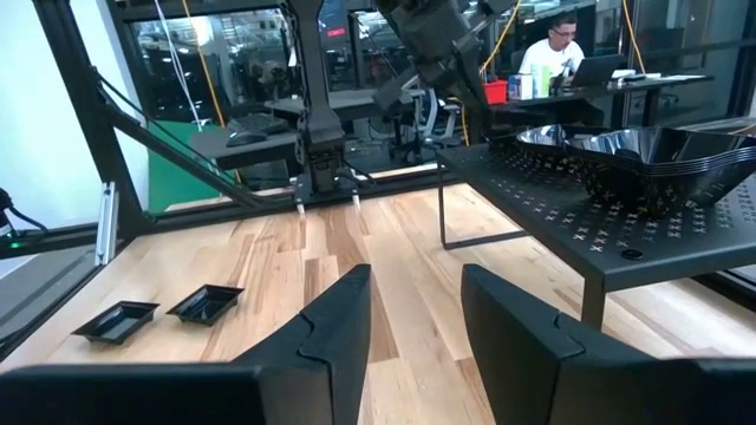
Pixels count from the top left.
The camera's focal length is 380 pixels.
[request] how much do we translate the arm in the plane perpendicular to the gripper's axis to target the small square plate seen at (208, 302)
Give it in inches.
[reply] left 8.8 in; down 7.8 in
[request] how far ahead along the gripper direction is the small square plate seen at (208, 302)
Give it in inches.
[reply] 11.4 in
